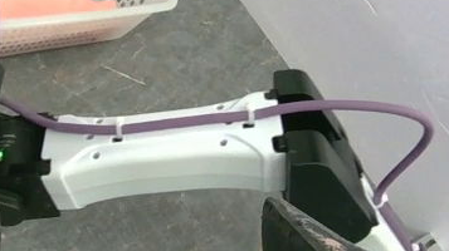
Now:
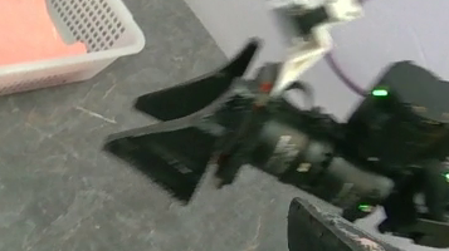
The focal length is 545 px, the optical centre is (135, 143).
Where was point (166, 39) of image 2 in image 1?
[195, 3]
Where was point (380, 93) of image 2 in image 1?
moved
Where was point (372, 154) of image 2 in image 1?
moved
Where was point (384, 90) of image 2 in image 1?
moved
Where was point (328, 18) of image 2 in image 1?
moved
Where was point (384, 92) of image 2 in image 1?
moved
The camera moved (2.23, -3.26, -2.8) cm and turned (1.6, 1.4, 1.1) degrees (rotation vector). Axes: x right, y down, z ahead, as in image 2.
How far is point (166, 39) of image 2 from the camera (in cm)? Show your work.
In image 1: (195, 3)
Lens distortion: small
Corrected for the turn = (195, 3) rotated by (-1.6, -1.4, -1.1) degrees = (179, 18)
Shift in y = 18 - 39 = -21 px
Pixels from centre = 18 - 143 = -125 px
Depth = (focal length · move down - pixels from centre · move ahead) / shift = (545 · (-3.26) - (-125) · (-2.8)) / (-21) = (-1776.7 - 350) / (-21) = -2126.7 / (-21) = 101.3 cm
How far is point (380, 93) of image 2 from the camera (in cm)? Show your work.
In image 1: it moved, so can't triangulate
Depth by eye ≈ 35.6 cm
